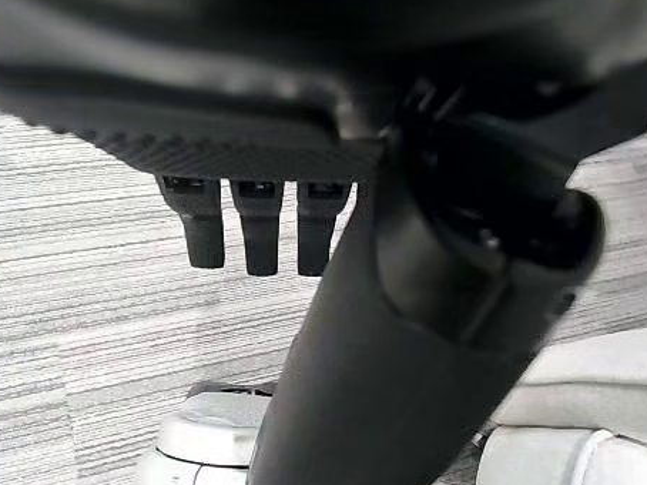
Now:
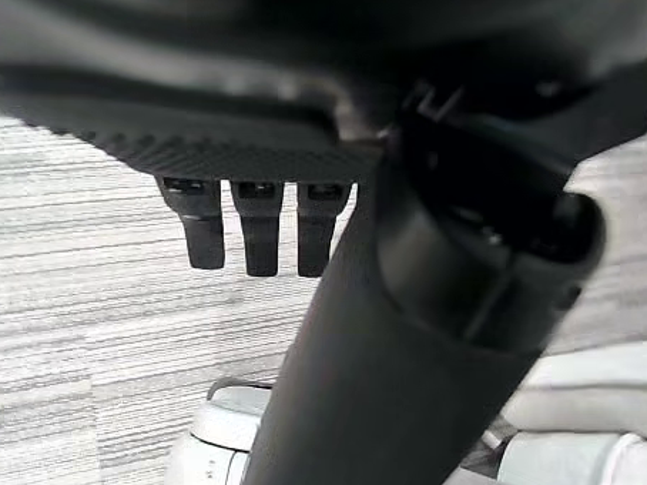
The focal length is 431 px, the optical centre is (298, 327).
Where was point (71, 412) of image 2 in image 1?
[46, 422]
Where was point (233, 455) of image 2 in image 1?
[198, 470]
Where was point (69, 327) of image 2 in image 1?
[41, 335]
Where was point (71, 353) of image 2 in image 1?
[45, 361]
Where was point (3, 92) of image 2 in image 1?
on the gripper
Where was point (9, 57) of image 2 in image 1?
on the gripper
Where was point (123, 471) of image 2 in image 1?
[102, 480]
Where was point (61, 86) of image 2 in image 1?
on the gripper
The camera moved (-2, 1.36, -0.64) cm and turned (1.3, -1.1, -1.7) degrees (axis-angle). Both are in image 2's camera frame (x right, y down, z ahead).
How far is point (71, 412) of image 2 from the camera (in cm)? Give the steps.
Match in image 1: (46, 422)
Lens distortion: small
Corrected for the turn = (46, 422) rotated by (-1.3, 1.1, 1.7) degrees = (53, 424)
Shift in x = 53 - 71 = -18 px
Pixels from centre = 53 - 298 = -245 px
Depth = (focal length × move right - pixels from centre × move ahead) / shift = (431 × (-2) - (-245) × (-0.64)) / (-18) = (-862 - 156.8) / (-18) = -1018.8 / (-18) = 56.6 cm
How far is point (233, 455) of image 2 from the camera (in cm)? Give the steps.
Match in image 1: (198, 470)
Lens distortion: small
Corrected for the turn = (198, 470) rotated by (-1.3, 1.1, 1.7) degrees = (202, 477)
Shift in x = 202 - 233 = -31 px
Pixels from centre = 202 - 298 = -96 px
Depth = (focal length × move right - pixels from centre × move ahead) / shift = (431 × (-2) - (-96) × (-0.64)) / (-31) = (-862 - 61.44) / (-31) = -923.44 / (-31) = 29.8 cm
